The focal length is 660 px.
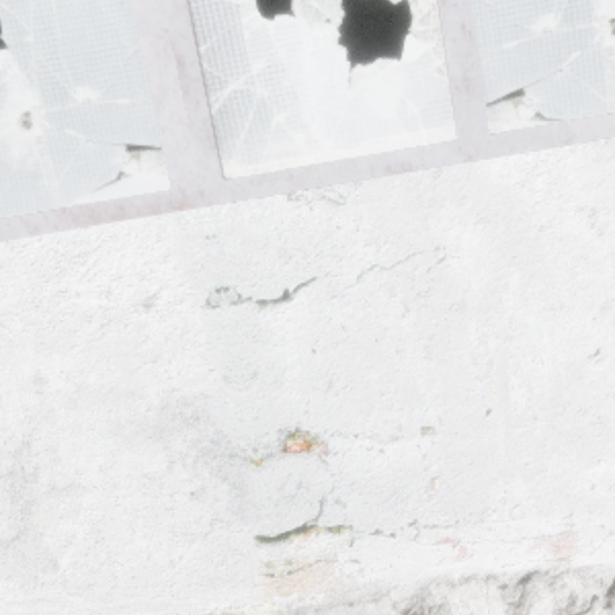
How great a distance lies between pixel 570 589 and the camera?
3744 millimetres

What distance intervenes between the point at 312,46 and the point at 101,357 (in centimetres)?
1840

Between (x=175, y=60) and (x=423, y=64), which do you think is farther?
(x=423, y=64)

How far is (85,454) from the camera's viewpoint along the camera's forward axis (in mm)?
3650

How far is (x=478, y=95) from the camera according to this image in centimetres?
296

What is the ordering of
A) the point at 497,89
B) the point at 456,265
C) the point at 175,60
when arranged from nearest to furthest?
the point at 175,60 → the point at 456,265 → the point at 497,89

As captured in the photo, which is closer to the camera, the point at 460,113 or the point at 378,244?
the point at 460,113

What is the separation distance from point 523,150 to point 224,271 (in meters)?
1.57

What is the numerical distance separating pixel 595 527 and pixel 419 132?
32.9 feet

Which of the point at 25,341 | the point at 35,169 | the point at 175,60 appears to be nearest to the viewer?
the point at 175,60

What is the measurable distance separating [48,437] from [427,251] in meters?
2.21

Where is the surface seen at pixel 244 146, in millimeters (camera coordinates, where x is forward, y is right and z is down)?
(9669, -944, -2490)

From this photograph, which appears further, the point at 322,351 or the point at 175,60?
the point at 322,351

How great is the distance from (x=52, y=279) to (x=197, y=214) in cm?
82

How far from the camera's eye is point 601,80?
507 inches

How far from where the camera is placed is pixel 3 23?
19.2m

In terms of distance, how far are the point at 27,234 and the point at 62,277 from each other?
281 millimetres

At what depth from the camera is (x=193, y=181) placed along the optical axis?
3.17m

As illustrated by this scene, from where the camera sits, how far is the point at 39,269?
10.9 ft

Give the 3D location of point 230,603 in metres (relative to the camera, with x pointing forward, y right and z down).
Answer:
(3.89, -0.41, 1.56)

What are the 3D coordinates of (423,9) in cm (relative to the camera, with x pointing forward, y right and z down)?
(1915, 362, -936)

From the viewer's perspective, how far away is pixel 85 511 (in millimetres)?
3760

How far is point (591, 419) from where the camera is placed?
135 inches
